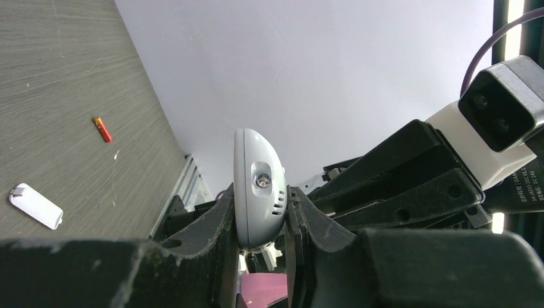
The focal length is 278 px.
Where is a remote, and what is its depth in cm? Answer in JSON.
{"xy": [257, 174], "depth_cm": 9.8}
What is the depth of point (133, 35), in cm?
68.6
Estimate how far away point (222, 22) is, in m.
0.697
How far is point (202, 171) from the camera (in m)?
0.863
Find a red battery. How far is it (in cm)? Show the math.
Pixel: (102, 128)
Opposite edges: (95, 117), (109, 141)
Apparent span = √((109 - 95)² + (141 - 117)²) = 28 px
Real span ≈ 4.4 cm
Depth = focal length · real span / apparent span = 278 · 4.4 / 28 = 43.7 cm
